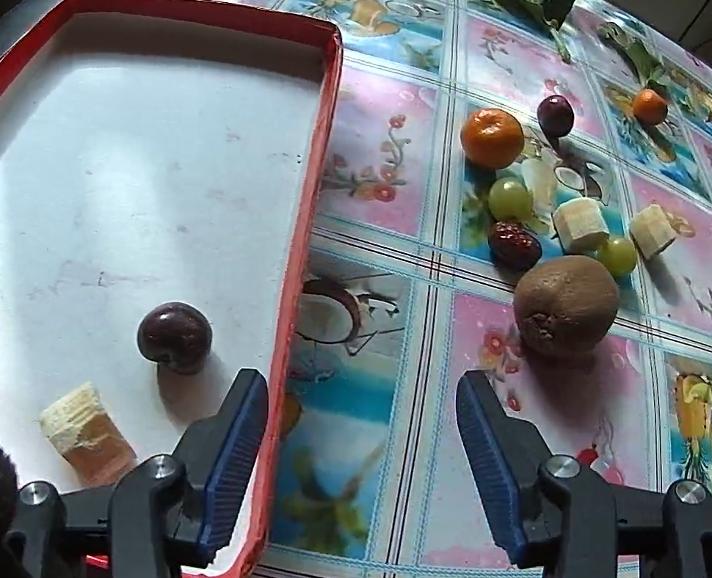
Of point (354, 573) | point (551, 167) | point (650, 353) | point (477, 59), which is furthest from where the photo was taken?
point (477, 59)

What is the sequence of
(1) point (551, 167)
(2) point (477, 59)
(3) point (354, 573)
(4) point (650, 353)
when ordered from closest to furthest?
(3) point (354, 573) < (4) point (650, 353) < (1) point (551, 167) < (2) point (477, 59)

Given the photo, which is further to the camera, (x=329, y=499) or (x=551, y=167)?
(x=551, y=167)

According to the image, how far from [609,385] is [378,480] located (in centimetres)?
13.3

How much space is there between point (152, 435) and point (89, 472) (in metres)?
0.034

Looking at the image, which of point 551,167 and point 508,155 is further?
point 551,167

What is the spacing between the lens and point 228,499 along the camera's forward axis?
80mm

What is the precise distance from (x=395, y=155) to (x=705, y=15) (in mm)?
1542

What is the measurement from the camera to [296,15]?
24.2 centimetres

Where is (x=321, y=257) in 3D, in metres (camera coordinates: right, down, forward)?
(-0.015, -0.014, 0.205)

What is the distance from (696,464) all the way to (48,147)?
1.338 ft

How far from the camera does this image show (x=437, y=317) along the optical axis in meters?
0.204

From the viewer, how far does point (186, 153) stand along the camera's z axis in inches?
8.31

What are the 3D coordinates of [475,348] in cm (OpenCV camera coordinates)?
(5.4, 2.7, 20.1)

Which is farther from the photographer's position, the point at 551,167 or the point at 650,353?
the point at 551,167

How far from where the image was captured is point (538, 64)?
0.342 m

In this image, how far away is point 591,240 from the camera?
227 mm

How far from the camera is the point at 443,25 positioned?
0.337 meters

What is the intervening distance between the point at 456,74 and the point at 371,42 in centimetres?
6.8

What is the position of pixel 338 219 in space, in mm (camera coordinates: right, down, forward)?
(-9, -33, 217)

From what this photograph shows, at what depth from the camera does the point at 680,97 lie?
428 mm

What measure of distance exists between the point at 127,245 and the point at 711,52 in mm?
1732

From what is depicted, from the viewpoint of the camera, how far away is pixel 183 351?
0.148 metres
